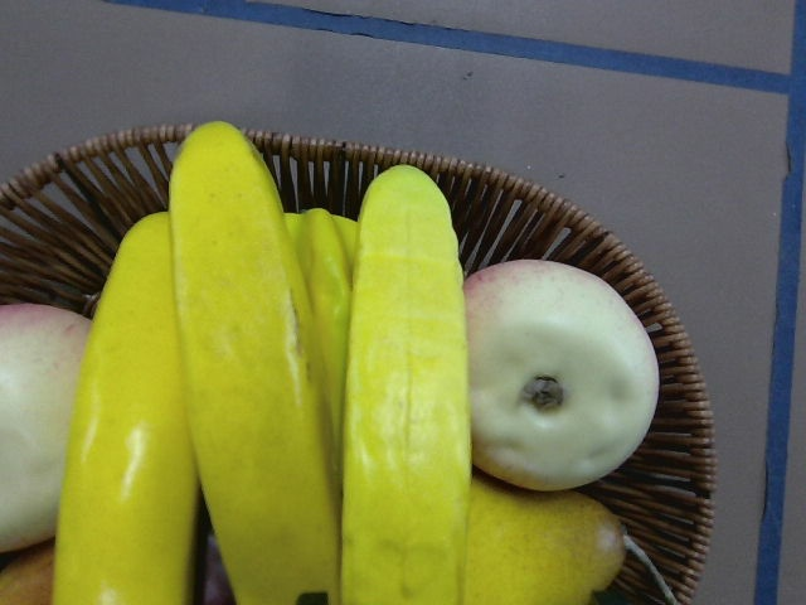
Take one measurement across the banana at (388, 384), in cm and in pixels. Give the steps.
Actual size ≈ 3.0 cm
Edges: (346, 384), (467, 386)
Size in the image = √((467 - 346)² + (386 - 384)²) = 121 px
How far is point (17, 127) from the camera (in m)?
0.268
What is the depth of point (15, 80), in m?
0.270
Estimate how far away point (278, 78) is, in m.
0.272
